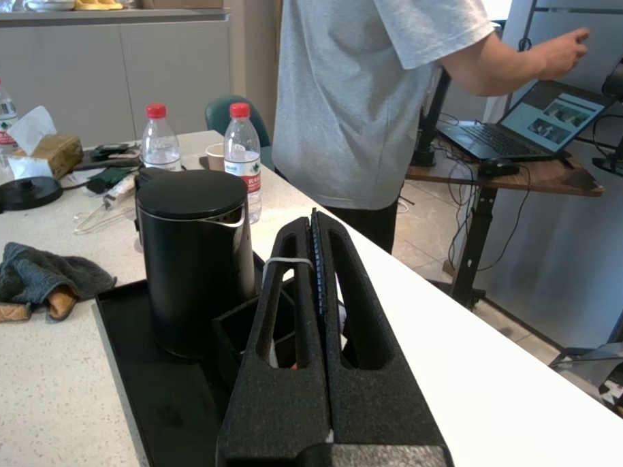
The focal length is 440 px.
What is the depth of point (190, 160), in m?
1.090
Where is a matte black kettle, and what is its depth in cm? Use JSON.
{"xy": [195, 259], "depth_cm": 45.1}
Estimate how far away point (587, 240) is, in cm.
134.9
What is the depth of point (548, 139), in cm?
118.7
